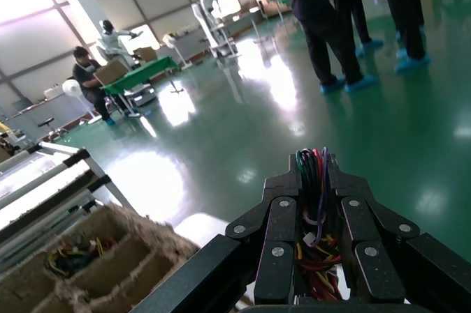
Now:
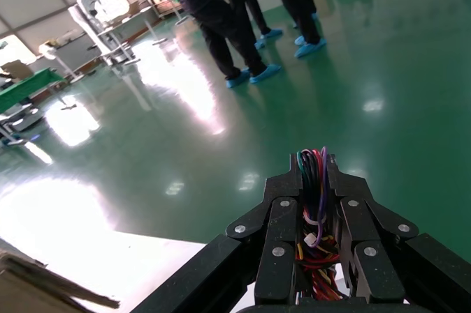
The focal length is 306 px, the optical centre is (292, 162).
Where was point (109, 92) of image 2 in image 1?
[210, 81]
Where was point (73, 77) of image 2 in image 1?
[184, 64]
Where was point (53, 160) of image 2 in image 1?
[158, 136]
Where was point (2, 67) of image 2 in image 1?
[134, 51]
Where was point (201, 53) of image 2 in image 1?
[297, 55]
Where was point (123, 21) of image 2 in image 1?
[234, 20]
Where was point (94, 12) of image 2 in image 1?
[211, 9]
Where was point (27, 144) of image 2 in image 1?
[141, 118]
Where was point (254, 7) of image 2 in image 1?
[359, 15]
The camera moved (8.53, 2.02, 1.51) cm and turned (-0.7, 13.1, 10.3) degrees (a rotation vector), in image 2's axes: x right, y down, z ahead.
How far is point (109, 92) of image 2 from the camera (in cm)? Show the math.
Same point in image 1: (210, 81)
Lens distortion: small
Without the rotation = (210, 81) rotated by (0.7, -13.1, -10.3) degrees = (113, 93)
Parallax in x = 113 - 109 = 4 px, too small to triangulate
Estimated depth ≈ 430.3 cm
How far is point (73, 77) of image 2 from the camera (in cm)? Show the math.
Same point in image 1: (184, 64)
Lens distortion: small
Without the rotation = (184, 64) rotated by (0.7, -13.1, -10.3) degrees = (77, 78)
Parallax in x = 77 - 73 = 4 px, too small to triangulate
Estimated depth ≈ 568.2 cm
